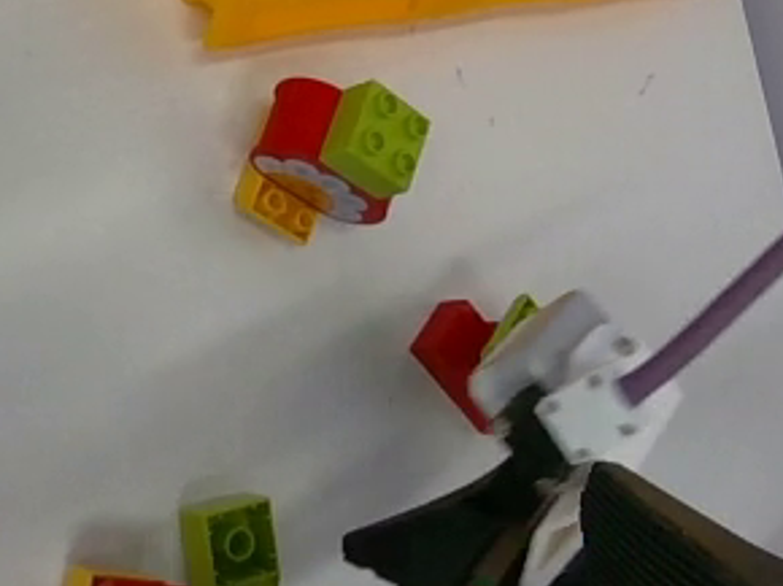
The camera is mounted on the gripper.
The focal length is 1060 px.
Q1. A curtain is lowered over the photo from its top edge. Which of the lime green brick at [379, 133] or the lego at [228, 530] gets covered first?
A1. the lime green brick

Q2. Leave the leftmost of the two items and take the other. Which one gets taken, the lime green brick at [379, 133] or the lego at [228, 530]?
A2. the lime green brick

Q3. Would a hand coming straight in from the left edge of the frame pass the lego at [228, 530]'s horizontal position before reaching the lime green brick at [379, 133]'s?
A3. yes

